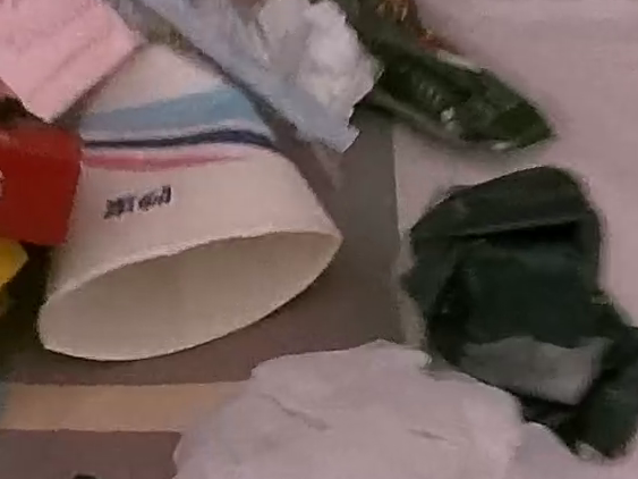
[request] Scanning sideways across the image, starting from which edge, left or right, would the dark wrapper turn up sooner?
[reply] right
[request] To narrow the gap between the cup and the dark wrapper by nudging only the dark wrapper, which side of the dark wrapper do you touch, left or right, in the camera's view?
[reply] right
